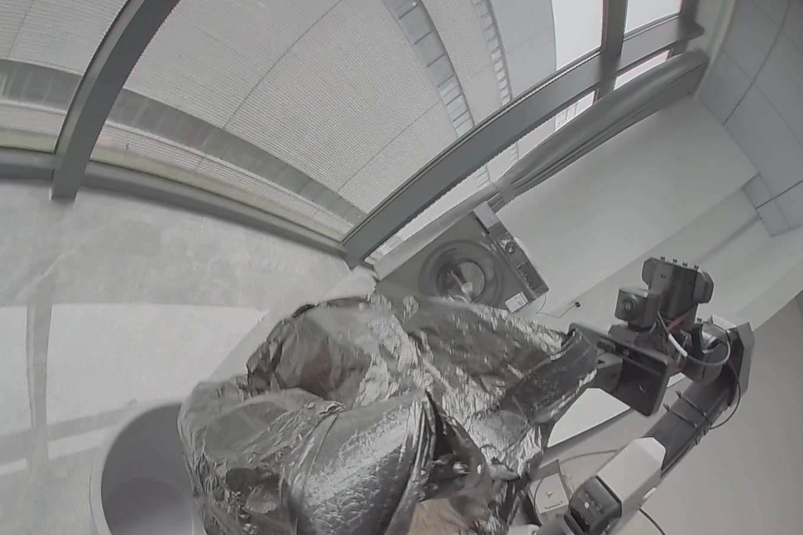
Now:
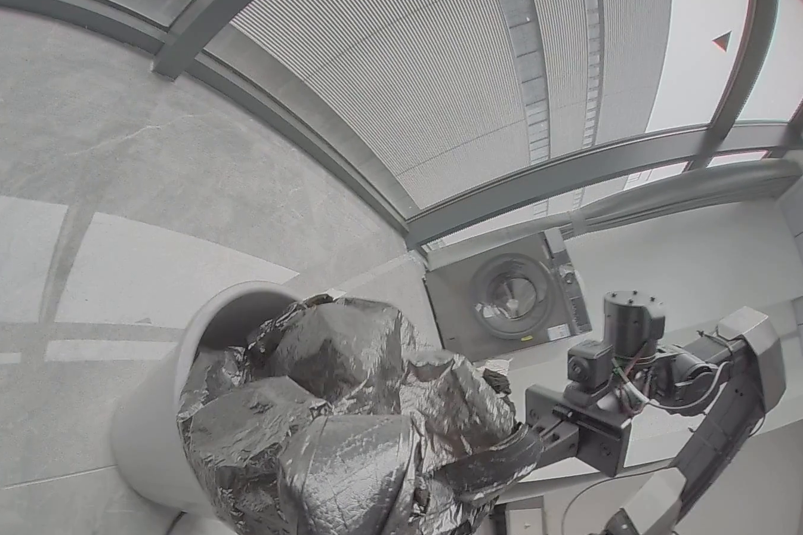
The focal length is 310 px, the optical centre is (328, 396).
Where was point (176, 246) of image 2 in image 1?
[110, 360]
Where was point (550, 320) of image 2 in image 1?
[505, 293]
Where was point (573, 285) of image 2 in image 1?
[516, 253]
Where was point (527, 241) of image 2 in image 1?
[460, 225]
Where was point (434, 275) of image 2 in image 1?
[385, 283]
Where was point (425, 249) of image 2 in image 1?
[369, 261]
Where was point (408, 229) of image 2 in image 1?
[346, 250]
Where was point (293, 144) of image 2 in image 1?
[204, 214]
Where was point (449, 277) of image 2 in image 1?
[399, 281]
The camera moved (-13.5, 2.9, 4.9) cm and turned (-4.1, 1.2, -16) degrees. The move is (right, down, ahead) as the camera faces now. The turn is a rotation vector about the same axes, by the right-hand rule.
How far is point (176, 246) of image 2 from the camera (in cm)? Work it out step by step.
In image 1: (110, 360)
Lens distortion: too large to triangulate
Estimated depth ≈ 44.2 cm
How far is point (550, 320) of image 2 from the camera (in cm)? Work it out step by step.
In image 1: (505, 293)
Lens distortion: too large to triangulate
Estimated depth ≈ 137.7 cm
